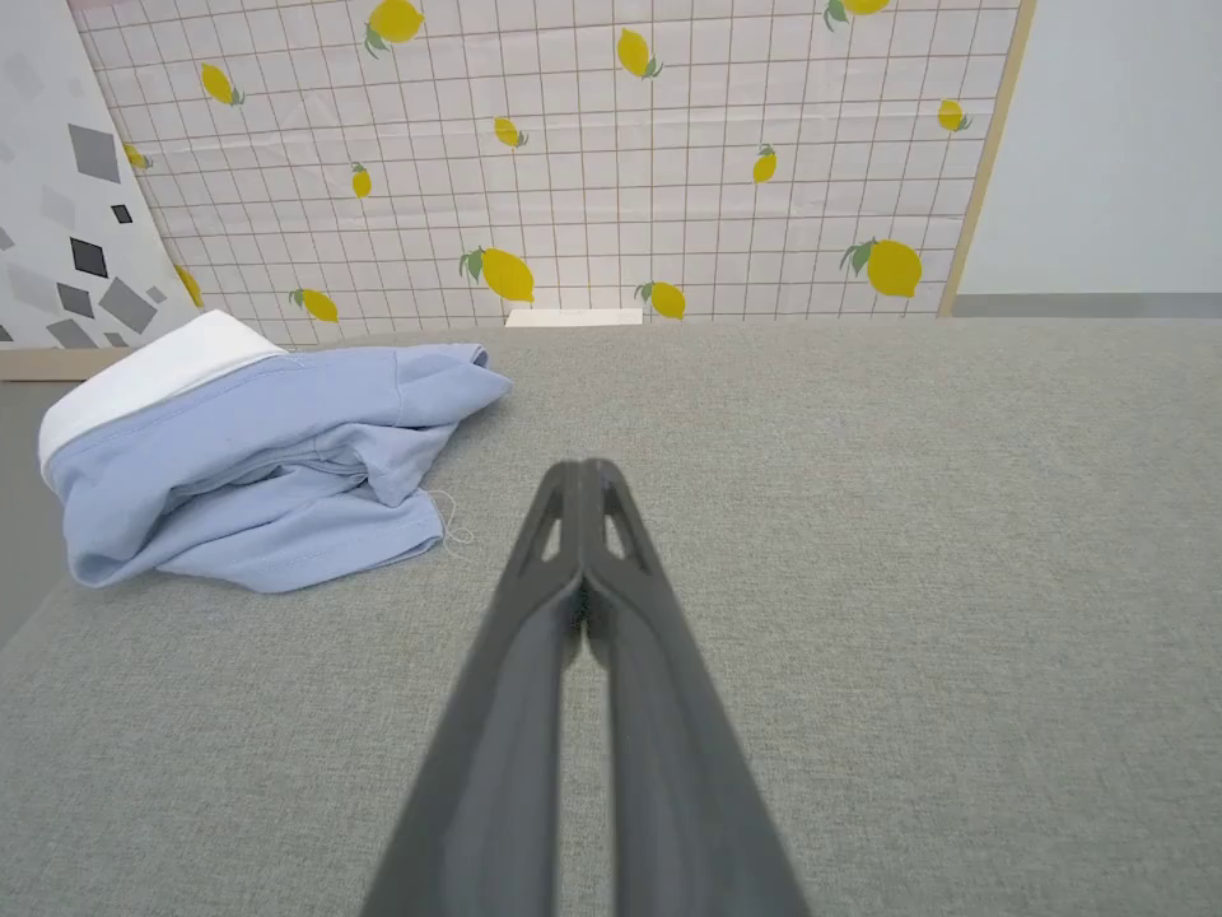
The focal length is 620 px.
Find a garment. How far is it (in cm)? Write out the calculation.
Pixel: (246, 482)
Endpoints: (257, 359), (319, 581)
Apparent size = sqrt((319 - 257)**2 + (581 - 359)**2) = 230 px
Actual size ~ 11.9 cm
Distance from the camera = focal length * actual size / apparent size = 620 * 11.9 / 230 = 32.1 cm
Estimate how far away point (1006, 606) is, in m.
0.248
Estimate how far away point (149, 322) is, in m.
1.129
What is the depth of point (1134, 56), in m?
0.873
